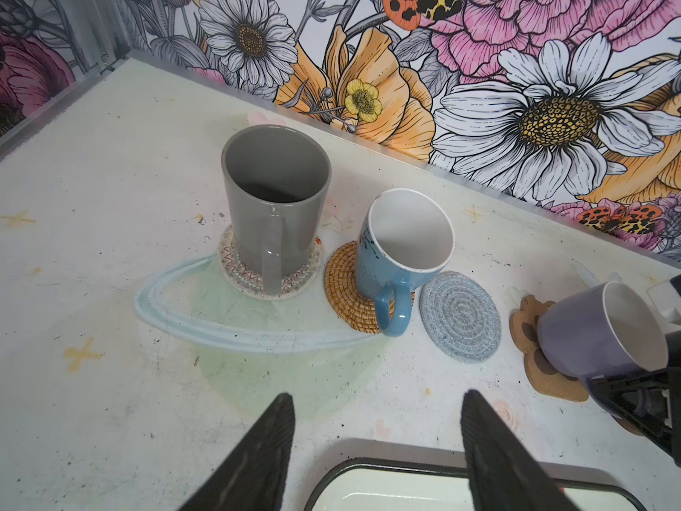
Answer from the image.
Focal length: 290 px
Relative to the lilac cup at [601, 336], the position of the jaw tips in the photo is lower.
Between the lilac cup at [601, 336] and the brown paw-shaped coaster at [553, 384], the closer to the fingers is the lilac cup.
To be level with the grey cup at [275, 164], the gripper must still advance 20.1 centimetres.
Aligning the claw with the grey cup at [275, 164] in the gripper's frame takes 9.0 centimetres left and 3.4 centimetres up.
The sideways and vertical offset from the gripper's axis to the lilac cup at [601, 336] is 21.7 centimetres right and 10.9 centimetres down.
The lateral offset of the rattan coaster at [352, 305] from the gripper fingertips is 2.7 centimetres left.
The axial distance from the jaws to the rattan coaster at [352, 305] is 19.0 centimetres.
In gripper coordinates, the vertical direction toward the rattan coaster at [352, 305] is down.
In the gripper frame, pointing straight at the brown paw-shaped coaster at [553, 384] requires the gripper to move down.
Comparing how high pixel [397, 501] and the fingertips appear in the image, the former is lower.
